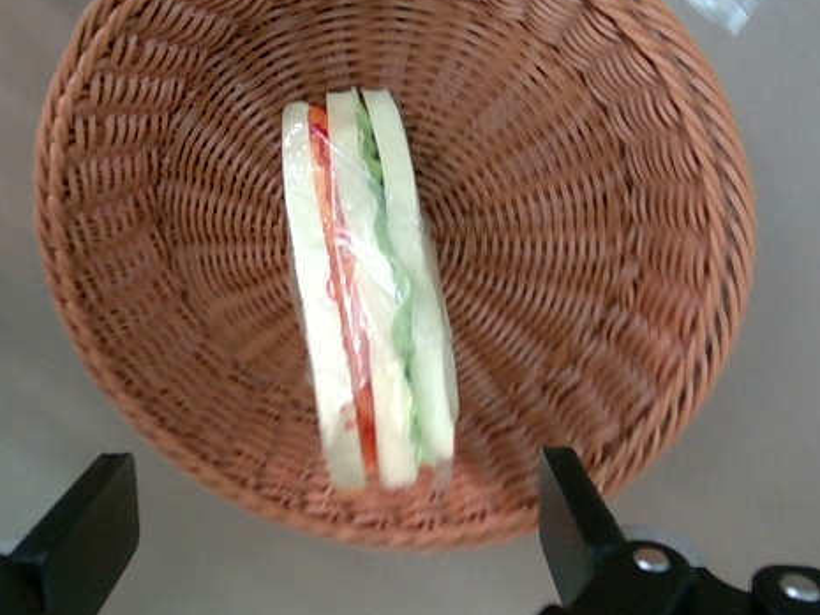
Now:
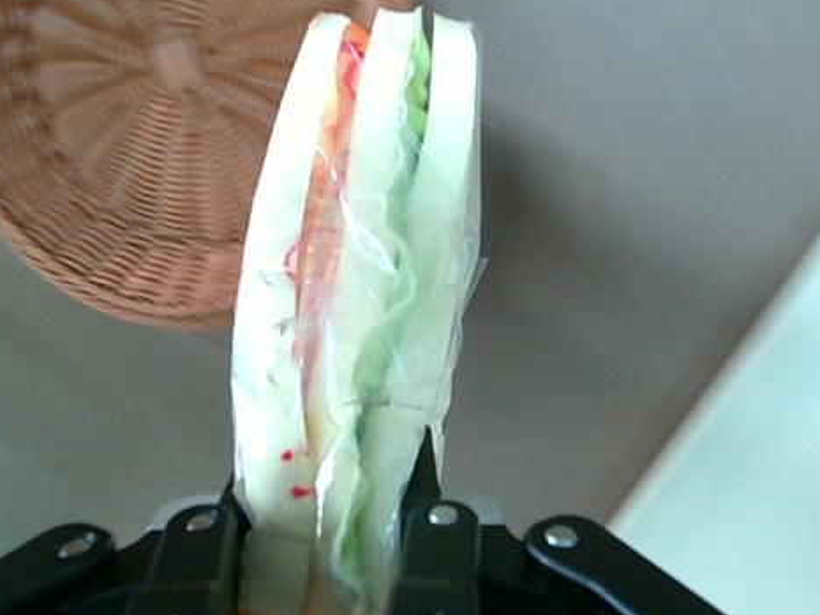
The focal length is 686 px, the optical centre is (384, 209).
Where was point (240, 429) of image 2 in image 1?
moved
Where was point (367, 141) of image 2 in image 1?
moved
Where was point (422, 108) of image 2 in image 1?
moved
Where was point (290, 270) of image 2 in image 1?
moved
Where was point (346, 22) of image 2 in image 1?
moved
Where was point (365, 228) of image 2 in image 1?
moved
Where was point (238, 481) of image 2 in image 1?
on the gripper
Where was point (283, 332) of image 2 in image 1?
moved
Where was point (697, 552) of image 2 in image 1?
out of view
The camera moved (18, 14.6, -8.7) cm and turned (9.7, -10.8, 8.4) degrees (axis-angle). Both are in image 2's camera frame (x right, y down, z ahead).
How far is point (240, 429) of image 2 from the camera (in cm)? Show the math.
In image 1: it moved, so can't triangulate
Depth ≈ 12.5 cm
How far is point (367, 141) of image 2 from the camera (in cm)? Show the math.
In image 1: it moved, so can't triangulate
Depth ≈ 14.9 cm
